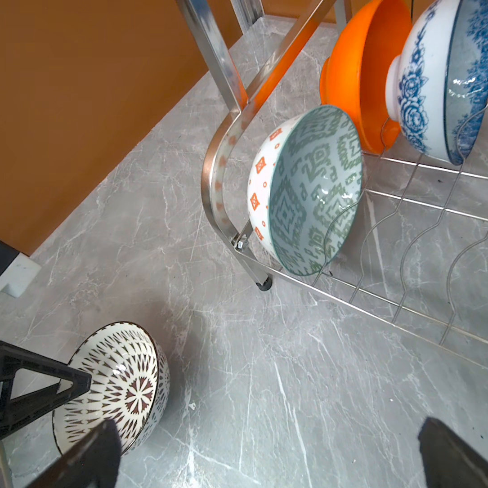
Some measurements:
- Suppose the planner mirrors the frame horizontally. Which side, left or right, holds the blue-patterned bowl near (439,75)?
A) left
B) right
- A)
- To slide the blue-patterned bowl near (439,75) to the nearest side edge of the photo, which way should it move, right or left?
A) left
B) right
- B)
